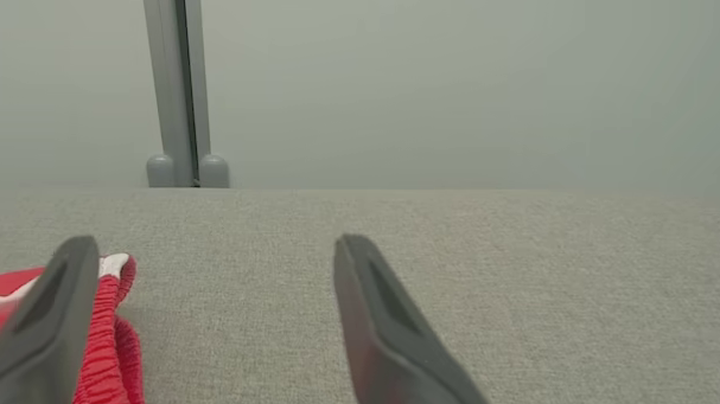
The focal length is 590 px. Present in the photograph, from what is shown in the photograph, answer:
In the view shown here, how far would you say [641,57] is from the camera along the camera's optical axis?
2.462 ft

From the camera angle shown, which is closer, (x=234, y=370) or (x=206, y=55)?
(x=234, y=370)

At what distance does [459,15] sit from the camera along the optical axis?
70.2 centimetres

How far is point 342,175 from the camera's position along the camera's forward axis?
798mm

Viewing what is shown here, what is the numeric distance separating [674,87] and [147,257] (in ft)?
2.18

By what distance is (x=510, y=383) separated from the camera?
0.29 m

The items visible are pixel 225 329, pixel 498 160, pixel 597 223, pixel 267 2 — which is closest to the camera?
pixel 225 329

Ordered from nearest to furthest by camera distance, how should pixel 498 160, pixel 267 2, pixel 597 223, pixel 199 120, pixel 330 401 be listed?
pixel 330 401
pixel 597 223
pixel 267 2
pixel 199 120
pixel 498 160

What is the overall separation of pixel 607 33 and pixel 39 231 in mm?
642

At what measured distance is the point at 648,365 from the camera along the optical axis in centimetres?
31.4

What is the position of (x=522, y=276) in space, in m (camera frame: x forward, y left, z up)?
(0.368, -0.089, -0.043)

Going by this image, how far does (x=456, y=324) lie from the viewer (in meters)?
0.32

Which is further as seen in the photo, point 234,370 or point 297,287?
point 297,287

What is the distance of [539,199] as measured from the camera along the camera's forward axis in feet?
1.54

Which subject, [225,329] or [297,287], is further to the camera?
[297,287]

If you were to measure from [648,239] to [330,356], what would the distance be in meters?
0.24

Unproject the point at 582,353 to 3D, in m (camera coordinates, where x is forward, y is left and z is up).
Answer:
(0.314, -0.103, -0.073)

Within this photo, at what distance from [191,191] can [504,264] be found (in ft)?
0.74

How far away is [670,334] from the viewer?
0.34 meters

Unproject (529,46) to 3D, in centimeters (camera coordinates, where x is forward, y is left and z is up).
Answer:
(73.1, -18.5, 17.6)

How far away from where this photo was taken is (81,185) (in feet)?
2.52

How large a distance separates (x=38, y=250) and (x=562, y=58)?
0.62 metres

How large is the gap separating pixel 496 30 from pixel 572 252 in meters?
0.39
